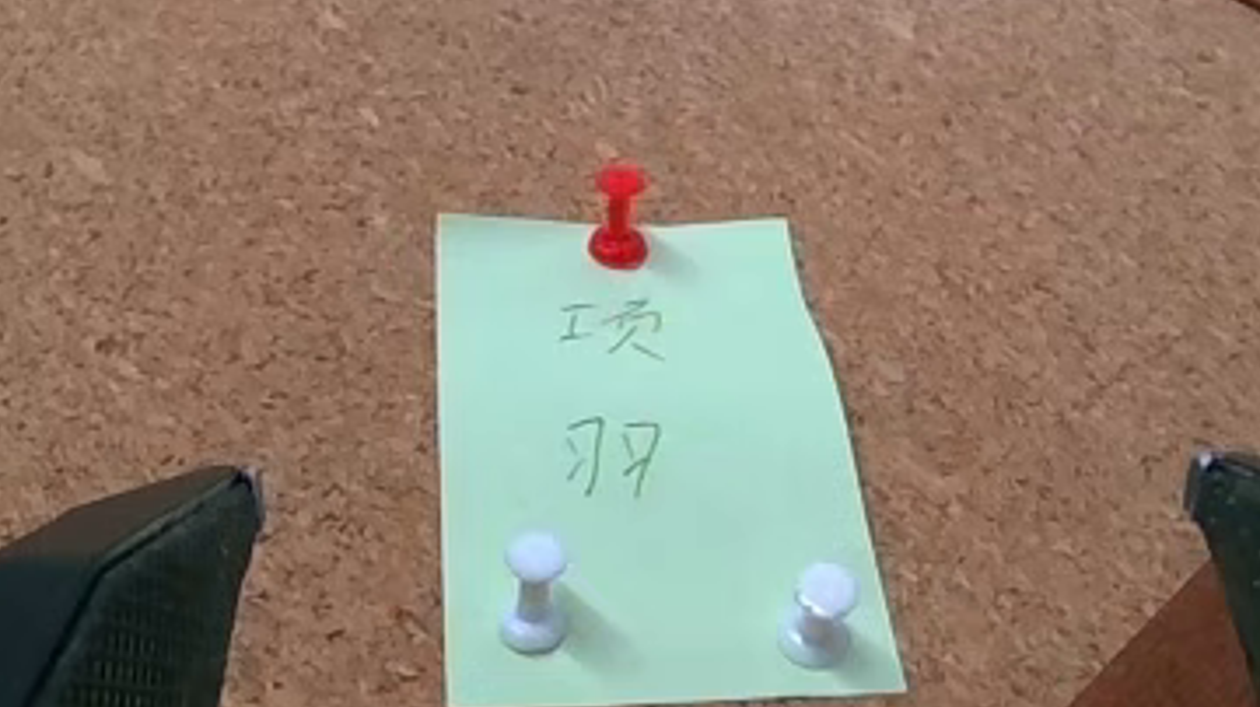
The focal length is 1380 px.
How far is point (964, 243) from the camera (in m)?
0.20
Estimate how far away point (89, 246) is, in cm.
18.5
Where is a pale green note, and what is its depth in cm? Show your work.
Location: (663, 460)
Opposite edges: (439, 465), (852, 459)
Size in the image = √((852 − 439)² + (465 − 459)²) = 413 px
Physical size ≈ 5.0 cm
Distance from the camera = focal length × physical size ÷ size in the image = 1380 × 5.0 ÷ 413 = 16.7 cm
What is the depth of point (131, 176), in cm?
19.4
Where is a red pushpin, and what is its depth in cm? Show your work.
Location: (617, 211)
Opposite edges: (619, 159), (619, 267)
Size in the image = 267 − 159 = 108 px
Physical size ≈ 1.5 cm
Distance from the camera = focal length × physical size ÷ size in the image = 1380 × 1.5 ÷ 108 = 19.2 cm
